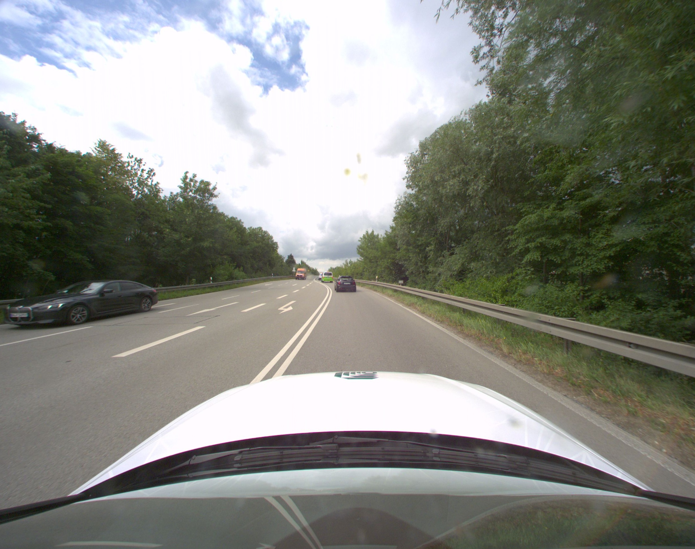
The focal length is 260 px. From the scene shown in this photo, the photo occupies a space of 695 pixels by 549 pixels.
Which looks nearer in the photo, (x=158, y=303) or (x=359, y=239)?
(x=158, y=303)

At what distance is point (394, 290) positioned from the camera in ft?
62.1

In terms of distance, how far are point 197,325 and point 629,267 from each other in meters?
18.5

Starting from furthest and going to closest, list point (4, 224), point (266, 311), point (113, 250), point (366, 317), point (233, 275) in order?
point (233, 275), point (113, 250), point (4, 224), point (266, 311), point (366, 317)

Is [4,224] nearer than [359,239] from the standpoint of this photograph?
Yes

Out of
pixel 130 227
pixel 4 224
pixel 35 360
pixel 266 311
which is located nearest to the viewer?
pixel 35 360

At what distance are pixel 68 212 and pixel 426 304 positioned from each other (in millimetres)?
22843

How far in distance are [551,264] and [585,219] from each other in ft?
19.6

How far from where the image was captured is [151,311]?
38.7ft

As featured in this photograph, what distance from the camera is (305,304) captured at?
1320cm

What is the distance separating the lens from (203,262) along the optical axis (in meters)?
25.8

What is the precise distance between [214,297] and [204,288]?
6955 millimetres

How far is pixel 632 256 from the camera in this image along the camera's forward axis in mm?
9009

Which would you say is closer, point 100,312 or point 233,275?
point 100,312

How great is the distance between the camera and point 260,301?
49.1ft

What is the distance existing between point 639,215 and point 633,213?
1.55 m

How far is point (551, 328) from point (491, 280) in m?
7.66

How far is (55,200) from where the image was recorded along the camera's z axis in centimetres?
1579

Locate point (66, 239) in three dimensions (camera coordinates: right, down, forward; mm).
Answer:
(-18990, -2215, 17249)

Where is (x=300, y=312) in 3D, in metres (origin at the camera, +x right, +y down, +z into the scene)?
(-2.04, 1.54, 10.16)

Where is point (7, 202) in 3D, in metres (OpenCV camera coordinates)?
(-14.05, -2.82, 10.60)

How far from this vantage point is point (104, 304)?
9.70m

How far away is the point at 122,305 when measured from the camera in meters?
10.4
